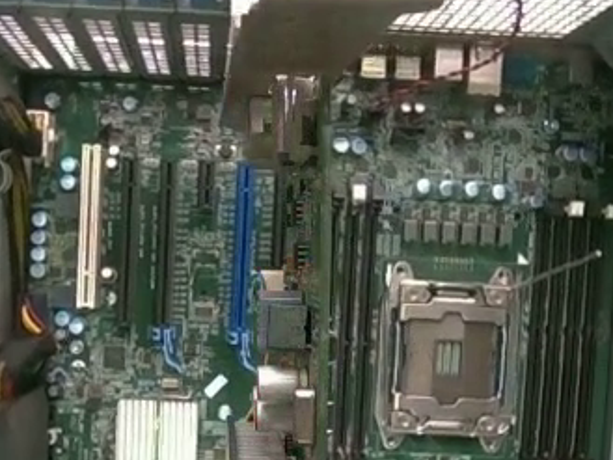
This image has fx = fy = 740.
**Question:** Ranking point (86, 58) and point (578, 166) by distance from the camera, which comes out farther?
**Answer:** Point (578, 166) lies farther out.

**Question:** Report the depth value at point (410, 190). (Unit: millimetres)
**Answer:** The depth is 408 mm.

**Question:** Say the depth of point (513, 302). (Unit: millimetres)
**Answer:** Maybe 411 mm.

**Question:** how far is point (410, 190) from point (449, 205) in real life
(Unit: millimetres)
**Answer:** Around 23 mm.

**Question:** Let me know whether point (565, 354) is farther from the camera than 810 mm. Yes or no?
**Answer:** no

**Question:** What is the depth value of point (181, 136) (millimetres)?
**Answer:** 395 mm or so.

